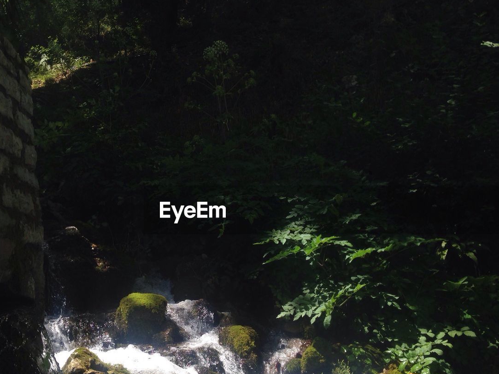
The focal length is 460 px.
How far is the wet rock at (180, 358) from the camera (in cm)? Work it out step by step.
Edges: (165, 355), (197, 355)
True size ≈ 34.9 cm
Size in the image = 197 - 165 = 32 px
Depth = focal length * true size / size in the image = 460 * 34.9 / 32 = 501.7 cm
